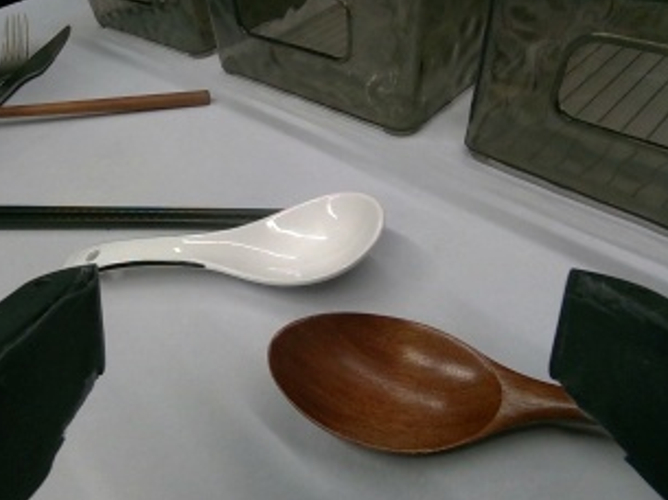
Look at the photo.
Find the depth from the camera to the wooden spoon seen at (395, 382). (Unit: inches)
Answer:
roughly 5.4 inches
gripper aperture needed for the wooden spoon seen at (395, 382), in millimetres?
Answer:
roughly 36 millimetres
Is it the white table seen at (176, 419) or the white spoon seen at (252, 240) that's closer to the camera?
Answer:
the white table
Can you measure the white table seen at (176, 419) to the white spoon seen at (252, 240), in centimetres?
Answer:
roughly 7.0 centimetres
